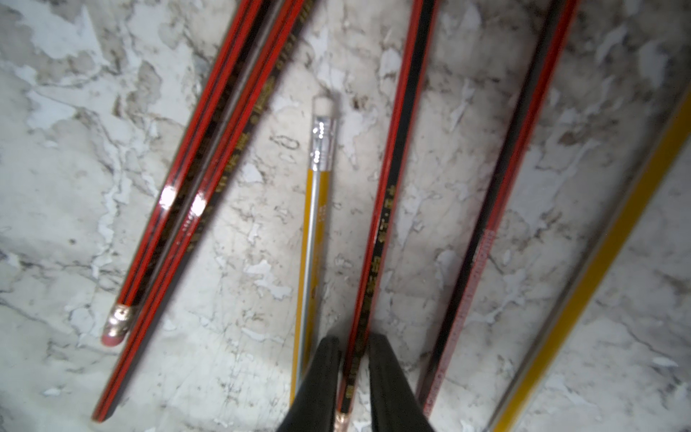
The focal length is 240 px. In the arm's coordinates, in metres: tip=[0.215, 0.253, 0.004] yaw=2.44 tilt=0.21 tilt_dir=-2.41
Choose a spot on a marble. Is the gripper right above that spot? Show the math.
Marble: pixel (104, 66)
Where the gripper would land: (348, 352)
Gap right in the image ≈ -0.073 m
Gap up in the image ≈ 0.094 m
Image right, in the arm's axes = (cos(yaw), sin(yaw)) = (cos(2.44), sin(2.44)) = (-0.764, 0.645)
Image up, in the arm's axes = (-sin(yaw), cos(yaw)) = (-0.645, -0.764)
Move = gap right * image right + gap up * image up = -0.073 * (-0.764, 0.645) + 0.094 * (-0.645, -0.764) = (-0.005, -0.119) m
Target = tip + move = (0.215, 0.253) + (-0.005, -0.119) = (0.210, 0.134) m
Length of the move = sqrt((-0.005)^2 + (-0.119)^2) = 0.119 m
Lined up (within 0.02 m)? 0.119 >= 0.02, so no
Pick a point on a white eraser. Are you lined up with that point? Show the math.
White eraser: pixel (322, 104)
Where the gripper would land: (348, 352)
Gap right in the image ≈ -0.009 m
Gap up in the image ≈ 0.084 m
Image right, in the arm's axes = (cos(yaw), sin(yaw)) = (cos(2.44), sin(2.44)) = (-0.764, 0.645)
Image up, in the arm's axes = (-sin(yaw), cos(yaw)) = (-0.645, -0.764)
Move = gap right * image right + gap up * image up = -0.009 * (-0.764, 0.645) + 0.084 * (-0.645, -0.764) = (-0.047, -0.070) m
Target = tip + move = (0.215, 0.253) + (-0.047, -0.070) = (0.168, 0.183) m
Length of the move = sqrt((-0.047)^2 + (-0.070)^2) = 0.084 m
Lined up (within 0.02 m)? 0.084 >= 0.02, so no
